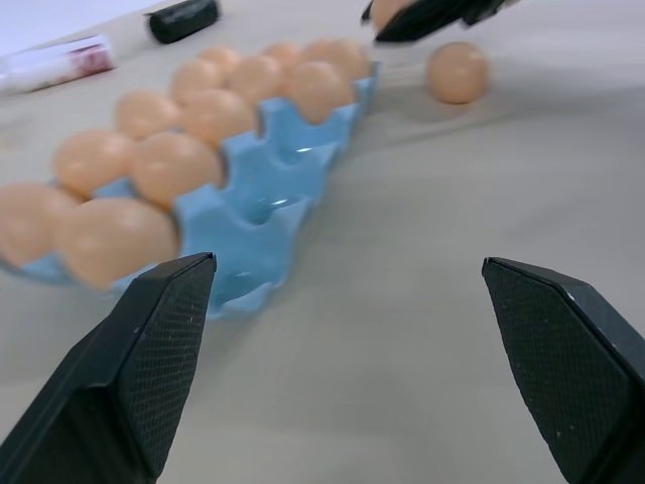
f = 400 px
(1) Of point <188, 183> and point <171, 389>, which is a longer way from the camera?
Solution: Point <188, 183>
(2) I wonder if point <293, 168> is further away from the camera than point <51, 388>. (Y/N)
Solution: Y
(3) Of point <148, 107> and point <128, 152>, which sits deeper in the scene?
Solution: Point <148, 107>
